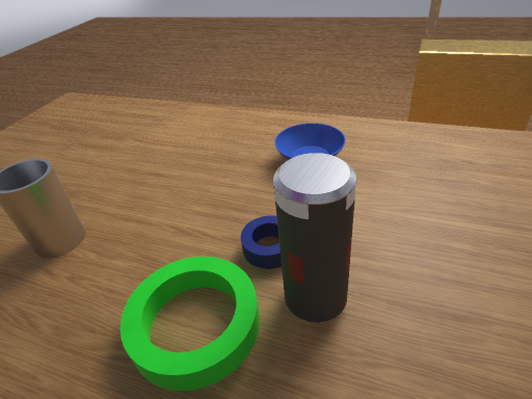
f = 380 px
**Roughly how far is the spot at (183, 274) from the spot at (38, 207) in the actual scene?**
155 mm

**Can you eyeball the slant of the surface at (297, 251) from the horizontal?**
90 deg

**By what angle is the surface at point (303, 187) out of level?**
1 deg

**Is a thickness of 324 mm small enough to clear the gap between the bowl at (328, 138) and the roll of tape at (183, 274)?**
no

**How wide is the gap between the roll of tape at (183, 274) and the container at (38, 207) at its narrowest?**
120 mm

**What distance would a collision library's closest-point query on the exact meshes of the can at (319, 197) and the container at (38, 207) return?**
231 mm

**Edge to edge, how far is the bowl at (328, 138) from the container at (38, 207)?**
238 mm

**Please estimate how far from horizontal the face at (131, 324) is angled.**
0 deg

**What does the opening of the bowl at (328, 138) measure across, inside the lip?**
86 mm

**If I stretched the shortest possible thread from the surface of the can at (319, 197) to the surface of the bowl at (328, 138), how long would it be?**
146 mm

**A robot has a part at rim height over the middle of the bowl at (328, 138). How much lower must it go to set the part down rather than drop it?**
23 mm

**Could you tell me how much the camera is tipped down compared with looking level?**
39 deg

